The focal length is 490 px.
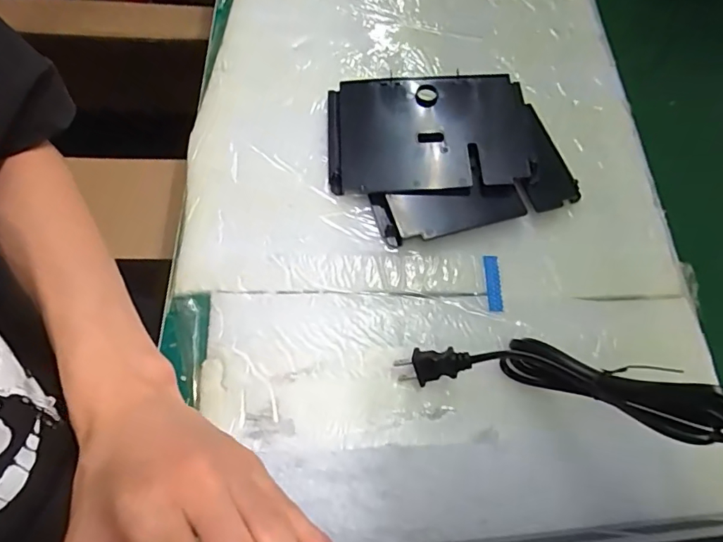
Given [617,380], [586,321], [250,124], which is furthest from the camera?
[250,124]

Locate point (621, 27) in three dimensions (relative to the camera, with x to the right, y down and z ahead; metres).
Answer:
(0.353, -0.330, 0.647)

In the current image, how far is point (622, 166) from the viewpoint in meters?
0.458

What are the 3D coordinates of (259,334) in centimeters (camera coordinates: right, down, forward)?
(-7.8, 4.9, 37.4)

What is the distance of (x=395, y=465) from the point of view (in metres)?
0.343

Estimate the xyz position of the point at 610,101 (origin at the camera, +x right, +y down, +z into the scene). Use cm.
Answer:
(25.1, -17.0, 48.3)

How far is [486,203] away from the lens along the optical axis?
42.7 cm

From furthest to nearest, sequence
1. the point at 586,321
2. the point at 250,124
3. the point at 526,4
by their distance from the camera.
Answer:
1. the point at 526,4
2. the point at 250,124
3. the point at 586,321

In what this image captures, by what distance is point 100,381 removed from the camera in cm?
25.3

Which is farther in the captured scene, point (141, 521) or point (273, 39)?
point (273, 39)

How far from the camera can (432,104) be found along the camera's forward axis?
0.455 meters

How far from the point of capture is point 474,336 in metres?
0.382

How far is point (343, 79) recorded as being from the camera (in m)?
0.479

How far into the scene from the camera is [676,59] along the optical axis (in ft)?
2.193

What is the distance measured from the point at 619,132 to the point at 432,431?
351 millimetres

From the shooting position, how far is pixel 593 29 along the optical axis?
54.0cm

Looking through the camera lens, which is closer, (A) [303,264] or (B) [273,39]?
(A) [303,264]

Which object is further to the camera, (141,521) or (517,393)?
(517,393)

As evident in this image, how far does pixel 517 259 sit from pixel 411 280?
0.305ft

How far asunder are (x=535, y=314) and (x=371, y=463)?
0.171 metres

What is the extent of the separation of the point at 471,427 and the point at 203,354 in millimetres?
208

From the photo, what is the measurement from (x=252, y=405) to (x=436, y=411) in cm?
13.5

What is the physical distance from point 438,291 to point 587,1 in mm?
428
